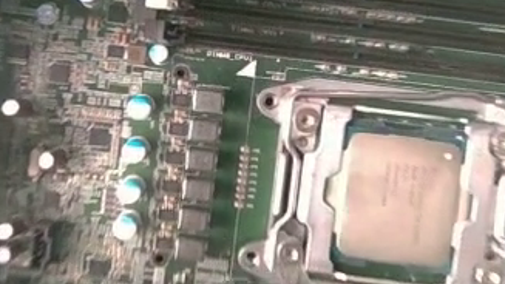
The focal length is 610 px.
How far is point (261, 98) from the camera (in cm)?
21.9
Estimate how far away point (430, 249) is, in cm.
21.1
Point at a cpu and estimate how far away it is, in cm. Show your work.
Position in the image: (399, 199)
Edges: (326, 191), (458, 209)
Span in pixels = sqrt((458 - 326)^2 + (209 - 191)^2) = 133 px
Physical span: about 4.6 cm
Distance from the camera = focal length * physical span / span in pixels = 610 * 4.6 / 133 = 21.1 cm
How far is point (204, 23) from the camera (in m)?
0.220
